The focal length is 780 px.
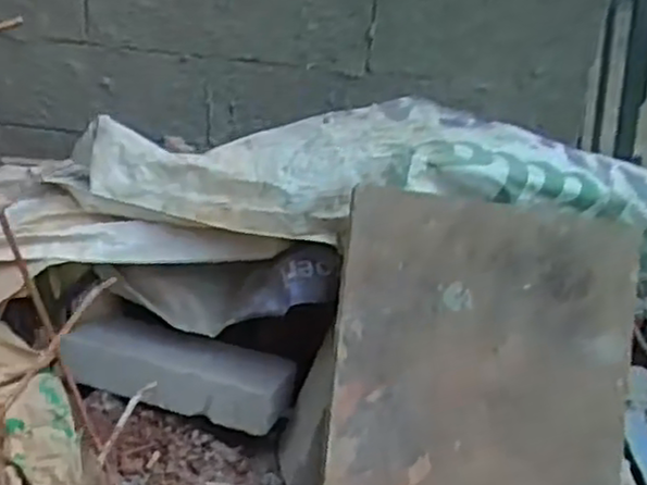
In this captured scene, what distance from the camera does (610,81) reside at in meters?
1.78

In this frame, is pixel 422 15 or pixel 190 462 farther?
pixel 422 15

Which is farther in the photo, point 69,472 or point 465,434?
point 465,434

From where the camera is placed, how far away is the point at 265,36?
1544 mm

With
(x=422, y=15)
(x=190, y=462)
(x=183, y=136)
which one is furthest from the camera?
(x=183, y=136)

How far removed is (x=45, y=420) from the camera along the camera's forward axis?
3.139 ft

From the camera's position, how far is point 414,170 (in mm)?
1045

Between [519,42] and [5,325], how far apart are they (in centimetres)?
102.8

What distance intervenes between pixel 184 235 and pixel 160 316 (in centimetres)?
15.3

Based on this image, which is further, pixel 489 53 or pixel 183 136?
pixel 183 136

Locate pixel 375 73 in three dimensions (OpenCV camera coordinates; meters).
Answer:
(0.104, -0.338, 1.566)

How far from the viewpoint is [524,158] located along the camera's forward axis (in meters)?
1.10

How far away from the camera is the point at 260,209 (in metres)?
1.07

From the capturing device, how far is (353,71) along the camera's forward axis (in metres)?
1.57

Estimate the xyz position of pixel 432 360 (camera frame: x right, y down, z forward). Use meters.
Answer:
(0.145, 0.158, 1.052)

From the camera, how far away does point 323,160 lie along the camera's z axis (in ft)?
3.54

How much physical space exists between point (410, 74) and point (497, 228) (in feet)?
1.92

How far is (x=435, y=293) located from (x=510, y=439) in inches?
9.21

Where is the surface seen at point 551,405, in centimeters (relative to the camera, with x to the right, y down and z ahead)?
(31.5, 22.4, 109.2)

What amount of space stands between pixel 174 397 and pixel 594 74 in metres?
1.28

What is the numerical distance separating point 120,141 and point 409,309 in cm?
48.5

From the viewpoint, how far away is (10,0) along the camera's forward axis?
1.55m

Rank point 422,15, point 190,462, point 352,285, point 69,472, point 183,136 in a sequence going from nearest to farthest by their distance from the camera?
point 69,472 → point 352,285 → point 190,462 → point 422,15 → point 183,136
